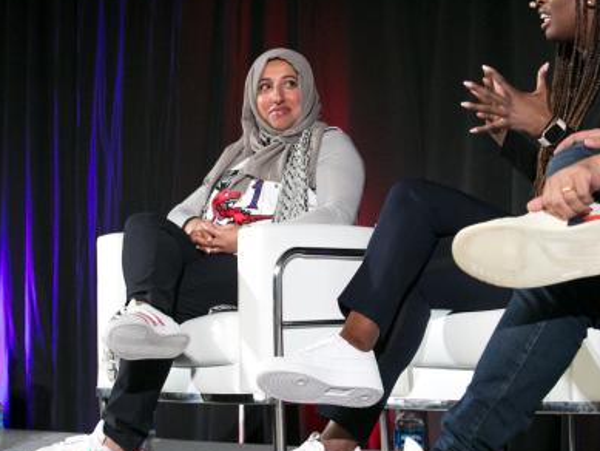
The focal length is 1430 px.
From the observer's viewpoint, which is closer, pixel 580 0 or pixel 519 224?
pixel 519 224

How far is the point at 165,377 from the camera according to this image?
11.1ft

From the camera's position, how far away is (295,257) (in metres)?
3.27

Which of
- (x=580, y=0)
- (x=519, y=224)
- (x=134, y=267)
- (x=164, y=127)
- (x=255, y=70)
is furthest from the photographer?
(x=164, y=127)

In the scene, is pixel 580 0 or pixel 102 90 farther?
pixel 102 90

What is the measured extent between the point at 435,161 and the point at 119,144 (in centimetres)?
157

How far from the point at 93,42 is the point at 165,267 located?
2630mm

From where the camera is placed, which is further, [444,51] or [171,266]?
[444,51]

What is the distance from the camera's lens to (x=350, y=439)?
2.71 metres

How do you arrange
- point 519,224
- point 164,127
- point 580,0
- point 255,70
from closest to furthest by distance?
point 519,224 < point 580,0 < point 255,70 < point 164,127

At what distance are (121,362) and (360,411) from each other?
0.87 metres

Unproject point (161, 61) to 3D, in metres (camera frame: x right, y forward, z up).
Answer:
(-0.54, 5.53, 0.63)

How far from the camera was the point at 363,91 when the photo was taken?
479cm

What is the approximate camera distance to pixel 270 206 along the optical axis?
3.76 metres

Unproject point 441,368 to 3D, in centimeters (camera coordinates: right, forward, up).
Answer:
(30, 300, -30)

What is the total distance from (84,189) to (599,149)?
378cm

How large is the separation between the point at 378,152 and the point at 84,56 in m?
1.61

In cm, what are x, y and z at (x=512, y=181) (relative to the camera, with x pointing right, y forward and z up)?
(65, 433, 13)

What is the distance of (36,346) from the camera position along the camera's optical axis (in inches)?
232

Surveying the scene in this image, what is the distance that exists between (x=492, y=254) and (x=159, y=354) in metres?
1.30

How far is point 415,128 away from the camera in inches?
182

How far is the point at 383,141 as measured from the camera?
4.73 meters

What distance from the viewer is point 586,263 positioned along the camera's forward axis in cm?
204
